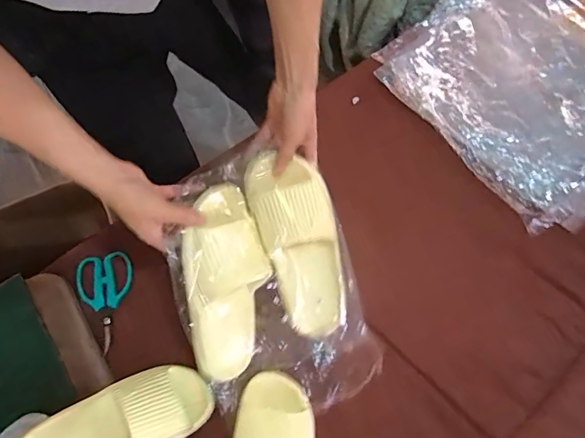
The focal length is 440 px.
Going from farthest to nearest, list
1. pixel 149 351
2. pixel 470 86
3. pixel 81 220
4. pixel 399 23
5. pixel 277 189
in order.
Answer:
pixel 81 220, pixel 399 23, pixel 470 86, pixel 149 351, pixel 277 189

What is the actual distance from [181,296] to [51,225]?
0.601 meters

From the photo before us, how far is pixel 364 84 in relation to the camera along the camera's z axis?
765mm

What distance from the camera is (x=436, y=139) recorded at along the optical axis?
714mm

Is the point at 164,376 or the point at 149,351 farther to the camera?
the point at 149,351

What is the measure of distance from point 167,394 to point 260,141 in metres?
0.357

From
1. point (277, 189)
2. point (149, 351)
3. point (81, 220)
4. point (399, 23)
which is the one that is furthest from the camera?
point (81, 220)

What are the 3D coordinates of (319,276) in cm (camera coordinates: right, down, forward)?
(3.5, 7.6, 58.0)

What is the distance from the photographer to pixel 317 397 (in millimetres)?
614

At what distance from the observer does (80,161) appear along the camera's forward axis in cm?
44.4

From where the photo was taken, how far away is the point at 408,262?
774mm

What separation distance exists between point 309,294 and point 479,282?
0.291 metres

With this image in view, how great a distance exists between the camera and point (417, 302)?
0.757m

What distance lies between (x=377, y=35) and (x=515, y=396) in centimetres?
65.2

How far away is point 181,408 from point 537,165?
0.632 m

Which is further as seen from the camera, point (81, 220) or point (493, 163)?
point (81, 220)

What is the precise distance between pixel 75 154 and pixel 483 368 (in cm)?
61.9

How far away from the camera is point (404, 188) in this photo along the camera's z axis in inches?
30.38

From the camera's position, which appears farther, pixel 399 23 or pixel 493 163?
pixel 399 23

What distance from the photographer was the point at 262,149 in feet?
2.002

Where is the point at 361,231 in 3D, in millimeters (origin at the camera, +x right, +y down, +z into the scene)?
(127, 23, 823)

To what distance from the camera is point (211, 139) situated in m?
1.420

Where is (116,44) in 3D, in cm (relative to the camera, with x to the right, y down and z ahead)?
(-20.6, -20.5, 52.2)
